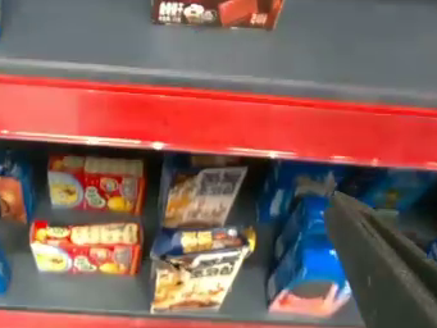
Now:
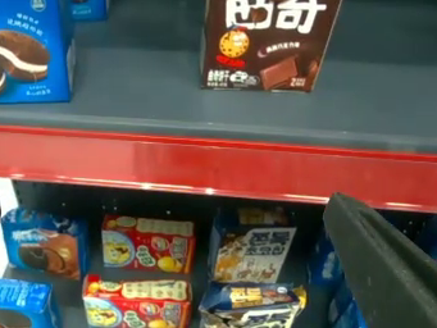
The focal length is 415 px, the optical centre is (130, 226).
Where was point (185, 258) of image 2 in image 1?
[135, 198]
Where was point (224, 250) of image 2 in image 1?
[175, 190]
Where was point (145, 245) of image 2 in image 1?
[94, 186]
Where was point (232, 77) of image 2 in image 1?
[187, 11]
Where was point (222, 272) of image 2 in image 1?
[173, 212]
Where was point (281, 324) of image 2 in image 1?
[230, 266]
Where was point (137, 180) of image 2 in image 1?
[85, 133]
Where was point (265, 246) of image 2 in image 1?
[216, 186]
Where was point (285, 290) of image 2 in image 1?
[235, 232]
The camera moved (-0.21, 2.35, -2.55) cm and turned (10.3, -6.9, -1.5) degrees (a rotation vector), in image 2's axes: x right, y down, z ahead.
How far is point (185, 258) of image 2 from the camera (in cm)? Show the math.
Same point in image 1: (135, 198)
Lens distortion: small
Without the rotation = (135, 198) rotated by (-10.3, 6.9, 1.5) degrees = (185, 274)
Parallax in y = 274 − 258 = 16 px
Pixels from centre = 274 − 226 = 48 px
Depth = (focal length × move down − pixels from centre × move ahead) / parallax = (415 × 2.35 − 48 × (-2.55)) / 16 = (975.25 − (-122.4)) / 16 = 1097.65 / 16 = 68.6 cm
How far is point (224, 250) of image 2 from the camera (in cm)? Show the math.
Same point in image 1: (175, 190)
Lens distortion: small
Without the rotation = (175, 190) rotated by (-10.3, 6.9, 1.5) degrees = (227, 267)
Parallax in y = 267 − 250 = 17 px
Pixels from centre = 267 − 226 = 41 px
Depth = (focal length × move down − pixels from centre × move ahead) / parallax = (415 × 2.35 − 41 × (-2.55)) / 17 = (975.25 − (-104.55)) / 17 = 1079.8 / 17 = 63.5 cm
